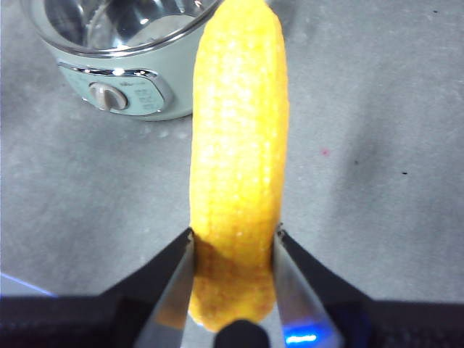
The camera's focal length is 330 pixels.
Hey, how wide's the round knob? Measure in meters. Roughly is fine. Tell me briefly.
It's about 0.03 m across.
